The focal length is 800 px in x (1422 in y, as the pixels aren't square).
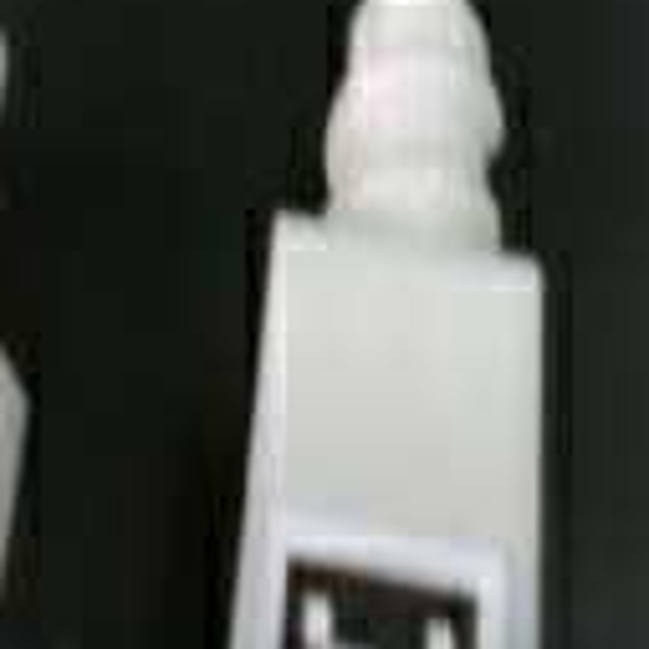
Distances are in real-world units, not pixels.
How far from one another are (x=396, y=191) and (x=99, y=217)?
2.13 inches

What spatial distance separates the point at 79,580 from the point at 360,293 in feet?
0.17

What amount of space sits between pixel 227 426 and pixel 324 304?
0.04 metres

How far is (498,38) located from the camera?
0.13 metres

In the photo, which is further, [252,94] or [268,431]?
[252,94]

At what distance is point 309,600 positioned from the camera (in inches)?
3.20

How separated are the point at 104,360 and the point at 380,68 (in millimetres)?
49

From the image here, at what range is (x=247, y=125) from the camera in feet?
0.43

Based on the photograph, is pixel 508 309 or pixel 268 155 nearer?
pixel 508 309

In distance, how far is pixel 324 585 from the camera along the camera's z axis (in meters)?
0.08

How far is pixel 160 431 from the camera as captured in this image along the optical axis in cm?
12.0

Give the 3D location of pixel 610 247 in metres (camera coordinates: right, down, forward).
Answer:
(0.045, -0.007, 0.123)

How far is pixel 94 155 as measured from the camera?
132 mm

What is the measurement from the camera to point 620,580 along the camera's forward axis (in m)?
0.11

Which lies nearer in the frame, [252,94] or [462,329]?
[462,329]

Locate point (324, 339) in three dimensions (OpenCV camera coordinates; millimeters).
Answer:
(0, 1, 88)

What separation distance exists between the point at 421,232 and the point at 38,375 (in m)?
0.06

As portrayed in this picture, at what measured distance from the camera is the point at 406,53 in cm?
10.2

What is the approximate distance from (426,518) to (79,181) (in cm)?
7.3

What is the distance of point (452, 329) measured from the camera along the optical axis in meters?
0.09

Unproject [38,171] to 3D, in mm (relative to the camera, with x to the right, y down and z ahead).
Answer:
(-45, -14, 132)
